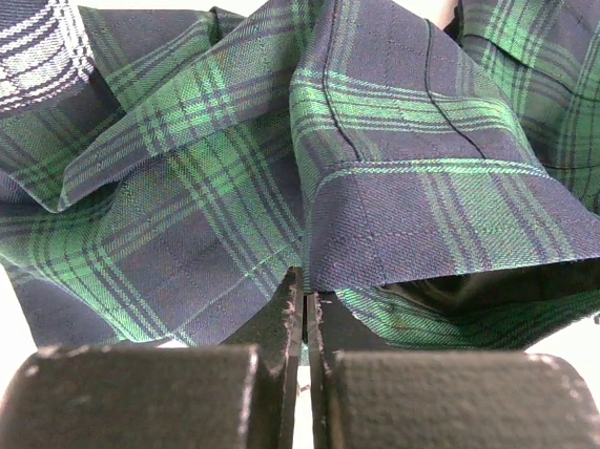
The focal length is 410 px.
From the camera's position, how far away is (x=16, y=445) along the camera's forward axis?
29 mm

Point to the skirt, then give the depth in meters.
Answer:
(412,202), 0.146 meters

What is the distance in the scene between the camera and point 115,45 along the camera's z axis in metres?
0.23

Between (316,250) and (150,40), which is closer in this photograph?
(316,250)

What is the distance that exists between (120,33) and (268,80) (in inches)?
3.38

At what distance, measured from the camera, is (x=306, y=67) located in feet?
0.65

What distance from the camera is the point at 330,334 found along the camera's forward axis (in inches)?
3.33

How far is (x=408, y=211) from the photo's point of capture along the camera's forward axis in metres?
0.14

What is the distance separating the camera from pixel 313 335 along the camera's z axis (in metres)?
0.09

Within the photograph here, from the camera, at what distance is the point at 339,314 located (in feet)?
0.32

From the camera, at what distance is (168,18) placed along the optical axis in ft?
0.76

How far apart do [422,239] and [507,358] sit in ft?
0.34

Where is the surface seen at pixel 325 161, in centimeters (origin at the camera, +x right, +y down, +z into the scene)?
(1.0, -2.5, 15.8)

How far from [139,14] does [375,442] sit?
0.846ft

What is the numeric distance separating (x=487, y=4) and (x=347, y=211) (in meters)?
0.28

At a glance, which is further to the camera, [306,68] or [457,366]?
[306,68]

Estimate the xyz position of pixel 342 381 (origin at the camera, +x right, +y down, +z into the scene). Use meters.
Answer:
(0.004, 0.013, 0.035)

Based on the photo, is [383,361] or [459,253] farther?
[459,253]
